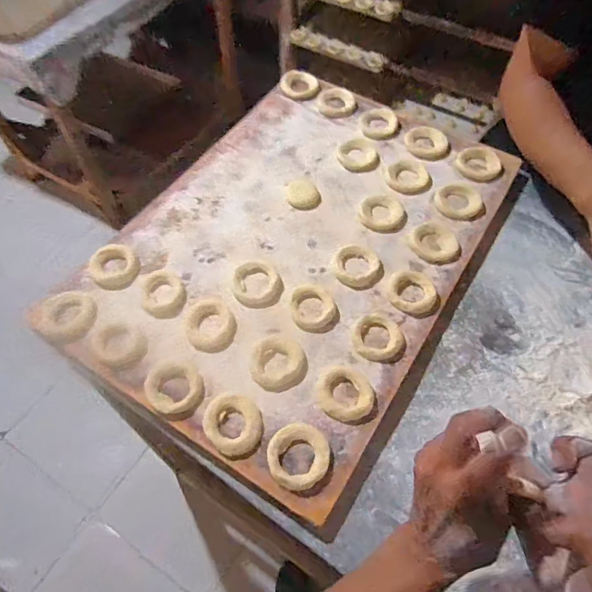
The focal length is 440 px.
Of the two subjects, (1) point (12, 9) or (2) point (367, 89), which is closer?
(1) point (12, 9)

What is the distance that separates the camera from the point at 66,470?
1474 millimetres

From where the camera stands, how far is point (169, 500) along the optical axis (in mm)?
1294

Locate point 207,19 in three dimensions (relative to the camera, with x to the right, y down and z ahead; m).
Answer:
(-0.363, -1.136, 1.830)

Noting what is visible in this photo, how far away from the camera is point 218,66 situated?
195.6 cm

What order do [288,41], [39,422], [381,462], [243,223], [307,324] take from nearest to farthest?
[381,462]
[307,324]
[243,223]
[39,422]
[288,41]

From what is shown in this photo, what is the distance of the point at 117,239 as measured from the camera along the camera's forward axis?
61.7 centimetres

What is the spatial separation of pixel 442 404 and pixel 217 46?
1.90 m

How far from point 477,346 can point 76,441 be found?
140.9 centimetres

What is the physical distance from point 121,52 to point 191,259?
4.826 feet

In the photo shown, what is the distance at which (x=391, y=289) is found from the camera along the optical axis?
57.4 cm

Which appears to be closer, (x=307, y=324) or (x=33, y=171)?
(x=307, y=324)

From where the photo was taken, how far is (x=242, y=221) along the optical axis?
2.100 ft

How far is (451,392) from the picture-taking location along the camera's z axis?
532 mm

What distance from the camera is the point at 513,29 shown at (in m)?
1.47

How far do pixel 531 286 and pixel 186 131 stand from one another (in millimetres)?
1814

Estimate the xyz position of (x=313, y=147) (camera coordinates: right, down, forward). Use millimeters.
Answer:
(28, -240, 720)

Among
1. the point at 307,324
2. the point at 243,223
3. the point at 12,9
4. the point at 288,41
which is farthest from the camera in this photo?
the point at 288,41

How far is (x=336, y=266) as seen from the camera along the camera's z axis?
1.971 ft

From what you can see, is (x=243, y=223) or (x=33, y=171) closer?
(x=243, y=223)

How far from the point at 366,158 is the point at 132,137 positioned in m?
1.54

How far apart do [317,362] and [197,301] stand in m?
0.17

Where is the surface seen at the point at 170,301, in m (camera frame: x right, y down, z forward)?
(-0.161, 0.007, 0.569)
